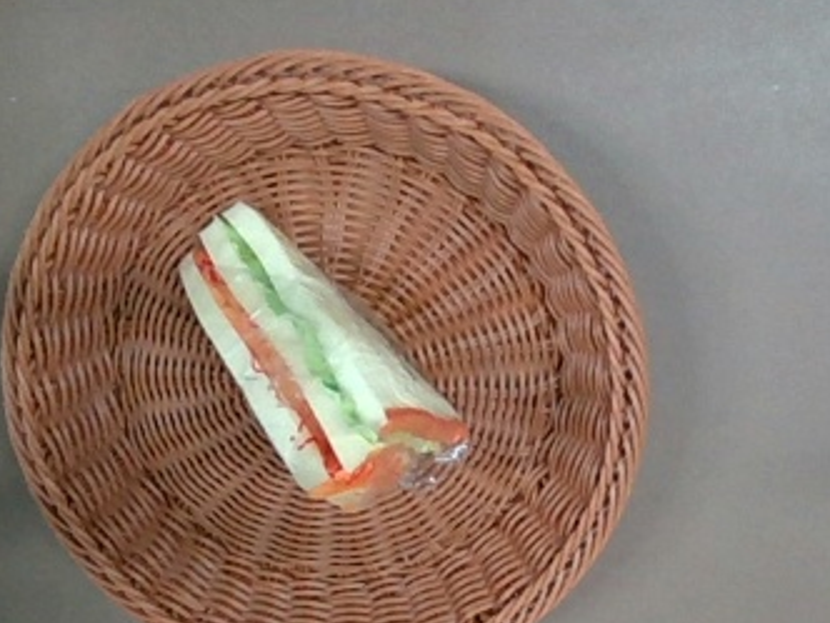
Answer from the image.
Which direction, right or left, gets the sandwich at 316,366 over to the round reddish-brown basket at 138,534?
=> Left.
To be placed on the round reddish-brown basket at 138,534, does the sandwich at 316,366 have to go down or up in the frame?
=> Down.
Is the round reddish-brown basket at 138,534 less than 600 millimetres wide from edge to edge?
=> Yes.
